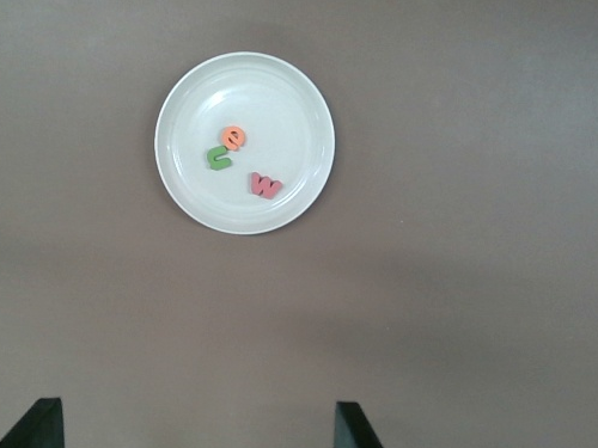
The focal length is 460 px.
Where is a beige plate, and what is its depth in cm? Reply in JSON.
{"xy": [196, 111], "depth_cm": 52.0}
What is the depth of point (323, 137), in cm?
51.2
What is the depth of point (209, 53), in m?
0.51
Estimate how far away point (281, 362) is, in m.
0.60
